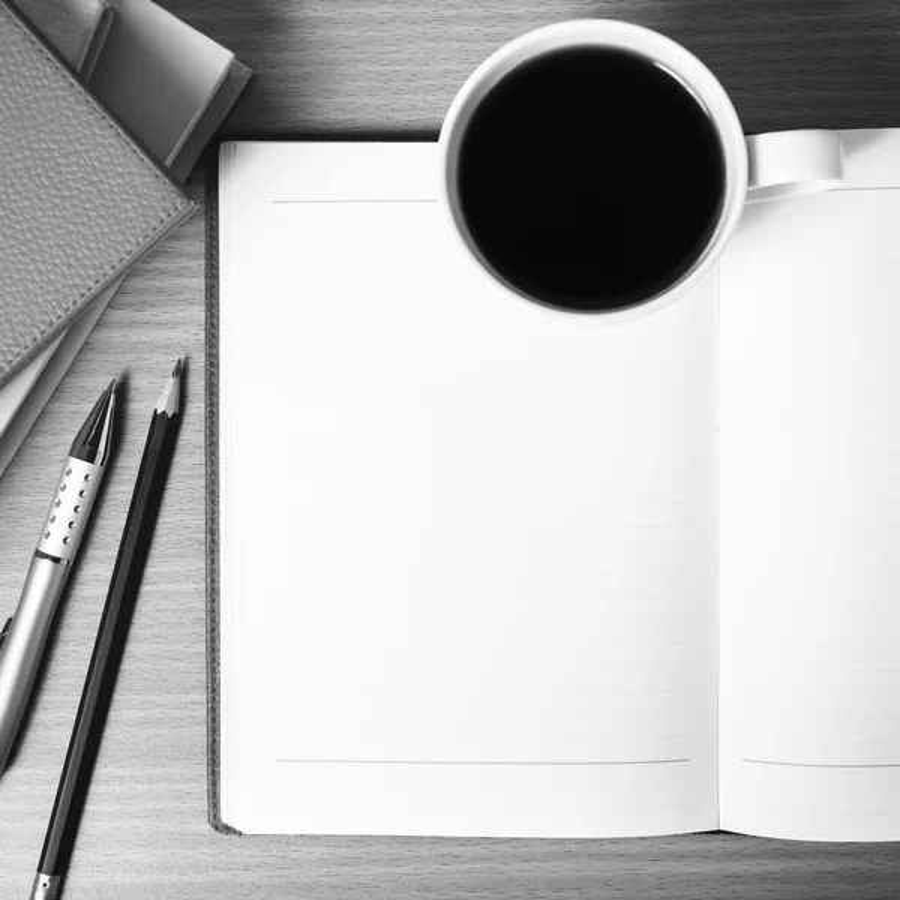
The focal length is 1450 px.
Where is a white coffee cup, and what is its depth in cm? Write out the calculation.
Position in the image: (740, 152)
Opposite edges: (455, 101), (839, 179)
Apparent span = √((839 - 455)² + (179 - 101)²) = 392 px
True span ≈ 10.5 cm
Depth = focal length × true span / apparent span = 1450 × 10.5 / 392 = 38.8 cm
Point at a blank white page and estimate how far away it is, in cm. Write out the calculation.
Position in the image: (453, 527)
Opposite edges: (327, 149), (555, 833)
Apparent span = √((555 - 327)² + (833 - 149)²) = 721 px
True span ≈ 22.5 cm
Depth = focal length × true span / apparent span = 1450 × 22.5 / 721 = 45.2 cm
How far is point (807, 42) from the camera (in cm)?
44.3
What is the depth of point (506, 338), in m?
0.45
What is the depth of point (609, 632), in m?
0.45
